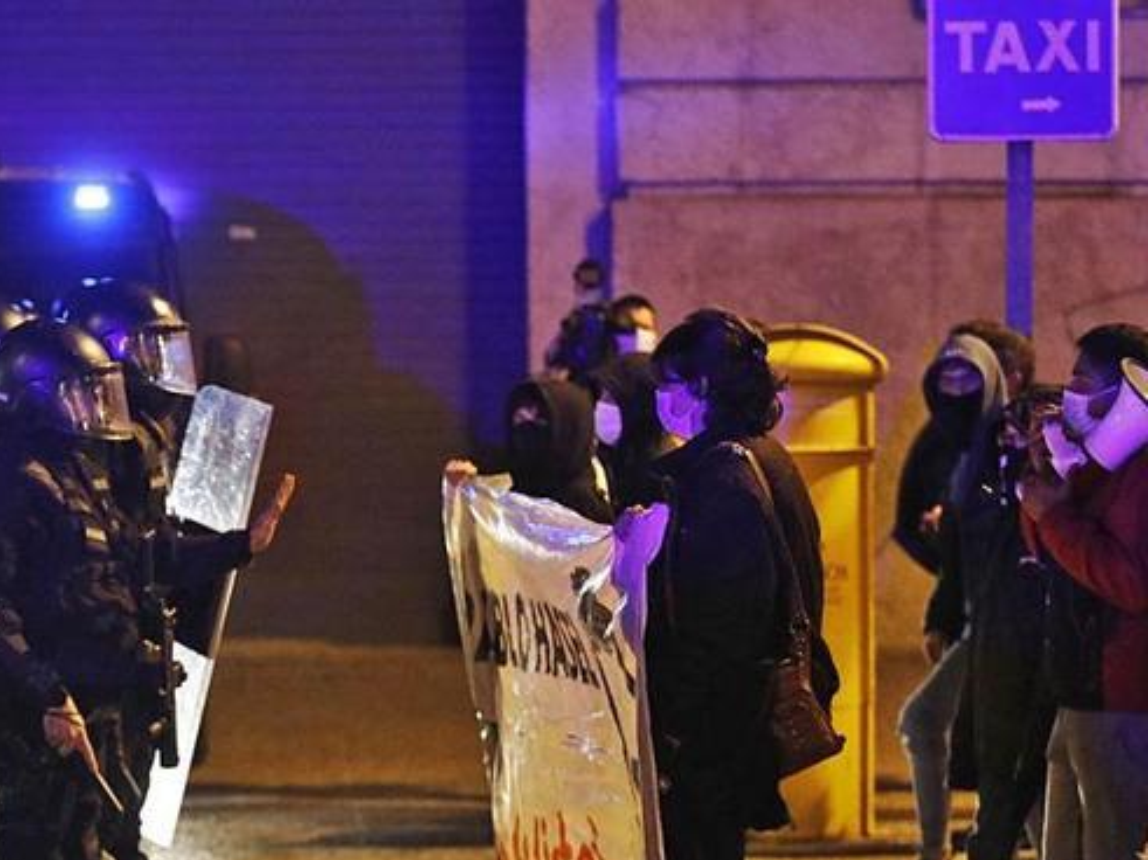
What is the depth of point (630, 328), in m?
22.578
